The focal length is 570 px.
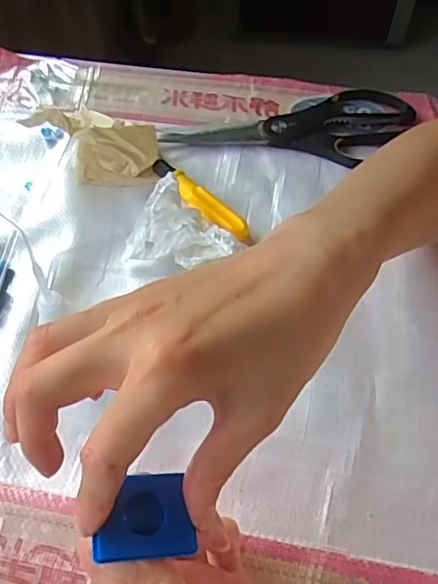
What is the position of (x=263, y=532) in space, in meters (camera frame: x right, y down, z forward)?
(0.025, 0.136, 0.337)

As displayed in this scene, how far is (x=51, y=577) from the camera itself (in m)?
0.32

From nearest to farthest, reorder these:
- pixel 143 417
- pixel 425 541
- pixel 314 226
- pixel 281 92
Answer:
1. pixel 143 417
2. pixel 314 226
3. pixel 425 541
4. pixel 281 92

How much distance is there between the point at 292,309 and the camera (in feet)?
0.74

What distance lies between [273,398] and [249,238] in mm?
225

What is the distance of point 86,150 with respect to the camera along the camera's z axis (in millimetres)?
480

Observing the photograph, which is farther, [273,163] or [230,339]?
[273,163]

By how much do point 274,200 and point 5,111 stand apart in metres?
0.28

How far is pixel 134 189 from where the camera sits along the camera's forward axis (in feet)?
1.55

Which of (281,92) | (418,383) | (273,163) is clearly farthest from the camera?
(281,92)

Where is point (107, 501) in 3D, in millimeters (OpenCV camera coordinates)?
(-43, 80, 224)

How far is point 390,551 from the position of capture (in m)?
0.33

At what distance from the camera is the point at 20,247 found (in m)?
0.44

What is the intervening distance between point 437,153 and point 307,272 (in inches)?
6.45

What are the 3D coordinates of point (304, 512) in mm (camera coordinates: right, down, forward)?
(49, 126, 339)

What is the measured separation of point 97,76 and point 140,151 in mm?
143

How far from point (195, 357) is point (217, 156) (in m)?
0.31

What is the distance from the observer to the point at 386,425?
0.37 m

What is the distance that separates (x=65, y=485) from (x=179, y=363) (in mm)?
183

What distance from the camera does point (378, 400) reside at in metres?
0.38

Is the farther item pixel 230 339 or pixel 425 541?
pixel 425 541

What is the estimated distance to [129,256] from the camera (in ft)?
1.39

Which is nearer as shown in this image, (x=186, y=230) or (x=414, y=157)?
(x=414, y=157)
